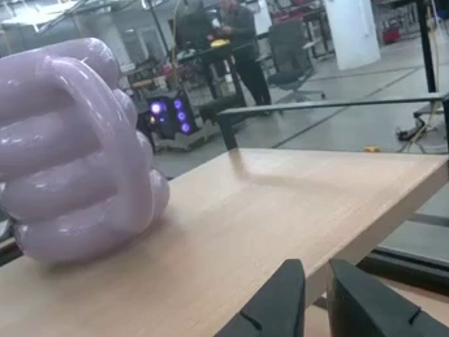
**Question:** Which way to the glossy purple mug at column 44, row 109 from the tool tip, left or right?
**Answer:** My answer: left.

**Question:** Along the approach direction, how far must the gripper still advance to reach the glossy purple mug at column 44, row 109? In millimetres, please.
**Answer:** Roughly 103 millimetres ahead of the tips.

